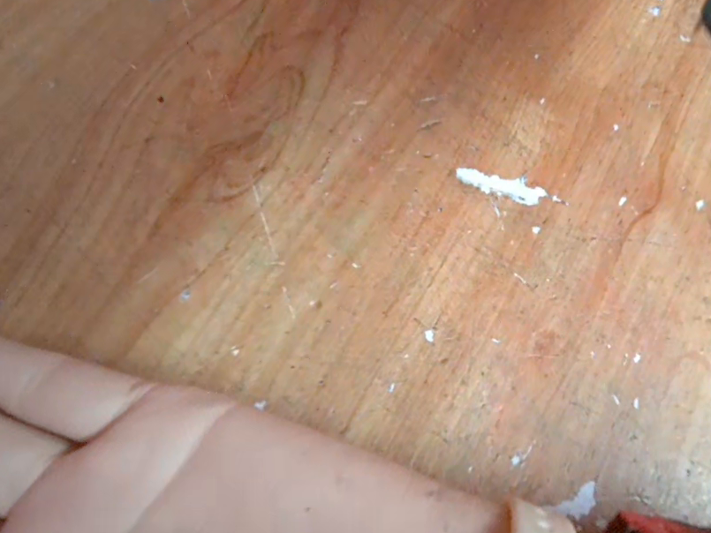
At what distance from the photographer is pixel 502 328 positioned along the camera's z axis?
0.536 feet

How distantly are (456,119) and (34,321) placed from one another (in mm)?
123

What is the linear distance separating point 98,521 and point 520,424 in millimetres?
97

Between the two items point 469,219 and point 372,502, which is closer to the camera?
point 372,502

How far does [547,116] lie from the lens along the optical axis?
0.19 meters

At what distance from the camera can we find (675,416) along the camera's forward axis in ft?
0.50

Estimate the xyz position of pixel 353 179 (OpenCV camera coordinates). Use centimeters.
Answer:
(0.2, -2.3, 18.0)

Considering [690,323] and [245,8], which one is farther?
[245,8]

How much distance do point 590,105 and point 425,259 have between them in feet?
0.25

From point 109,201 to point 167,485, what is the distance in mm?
80

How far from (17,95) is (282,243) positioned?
7.9 centimetres

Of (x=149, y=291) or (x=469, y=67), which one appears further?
(x=469, y=67)

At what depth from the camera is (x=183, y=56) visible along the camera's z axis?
0.636 ft

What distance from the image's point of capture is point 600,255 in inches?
6.71

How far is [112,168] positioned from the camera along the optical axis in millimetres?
182

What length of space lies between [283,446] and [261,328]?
0.144ft

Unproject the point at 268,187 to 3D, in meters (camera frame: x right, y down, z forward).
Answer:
(-0.022, -0.020, 0.179)

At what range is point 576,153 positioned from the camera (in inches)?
7.19

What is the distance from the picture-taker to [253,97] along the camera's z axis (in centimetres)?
18.9

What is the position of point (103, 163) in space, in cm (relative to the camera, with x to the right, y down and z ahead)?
(-6.3, -2.5, 18.2)

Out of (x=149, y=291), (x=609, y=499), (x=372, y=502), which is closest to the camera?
(x=372, y=502)

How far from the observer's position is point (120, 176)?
0.18m

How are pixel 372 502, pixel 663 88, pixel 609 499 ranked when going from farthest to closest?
pixel 663 88
pixel 609 499
pixel 372 502
